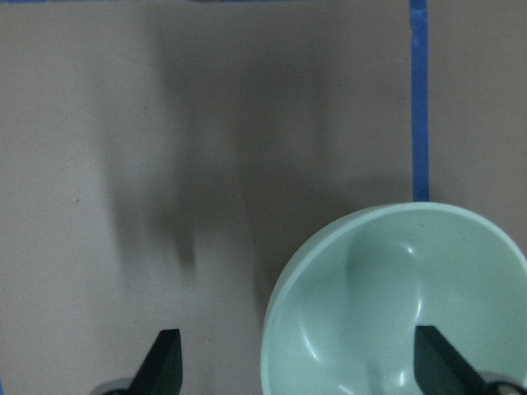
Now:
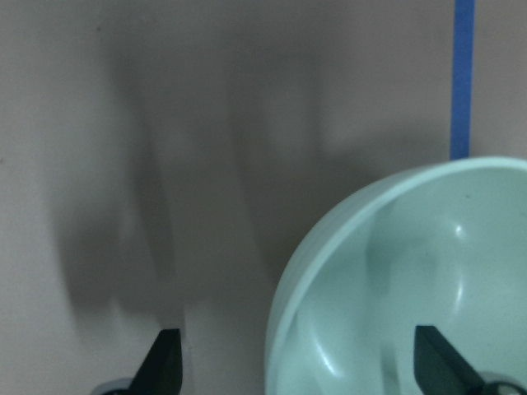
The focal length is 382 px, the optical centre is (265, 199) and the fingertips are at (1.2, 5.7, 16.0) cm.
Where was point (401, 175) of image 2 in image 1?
[373, 208]
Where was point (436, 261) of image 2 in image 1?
[403, 276]
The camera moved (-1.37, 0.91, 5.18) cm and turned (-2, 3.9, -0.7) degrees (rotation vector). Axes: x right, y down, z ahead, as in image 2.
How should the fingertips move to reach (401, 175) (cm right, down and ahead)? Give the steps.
In image 1: (373, 208)
Lens distortion: small
Without the rotation = (373, 208) rotated by (2, -3.9, 0.7) degrees = (345, 196)
Shift in x = 345 - 401 = -56 px
Pixels from centre = 345 - 265 = 80 px
Depth = (focal length * move right - pixels from centre * move ahead) / shift = (382 * (-1.37) - 80 * 5.18) / (-56) = (-523.34 - 414.4) / (-56) = -937.74 / (-56) = 16.7 cm
Right of the camera = (x - centre x) * depth / focal length = (401 - 265) * 16.7 / 382 = 5.9 cm
Down from the camera = (y - centre y) * depth / focal length = (175 - 199) * 16.7 / 382 = -1.0 cm
From the fingertips = (right, down, depth) - fingertips = (5.9, -1.0, 16.7) - (1.2, 5.7, 16.0) = (4.7, -6.7, 0.7) cm
Would closing now pinch that exact spot? no
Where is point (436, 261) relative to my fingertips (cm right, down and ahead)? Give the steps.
In image 1: (403, 276)
Lens distortion: small
Without the rotation = (403, 276) rotated by (2, -3.9, 0.7) degrees = (373, 262)
Shift in x = 373 - 436 = -63 px
Pixels from centre = 373 - 265 = 108 px
Depth = (focal length * move right - pixels from centre * move ahead) / shift = (382 * (-1.37) - 108 * 5.18) / (-63) = (-523.34 - 559.44) / (-63) = -1082.78 / (-63) = 17.2 cm
Right of the camera = (x - centre x) * depth / focal length = (436 - 265) * 17.2 / 382 = 7.7 cm
Down from the camera = (y - centre y) * depth / focal length = (261 - 199) * 17.2 / 382 = 2.8 cm
From the fingertips = (right, down, depth) - fingertips = (7.7, 2.8, 17.2) - (1.2, 5.7, 16.0) = (6.5, -2.9, 1.2) cm
Would closing now pinch that exact spot? no
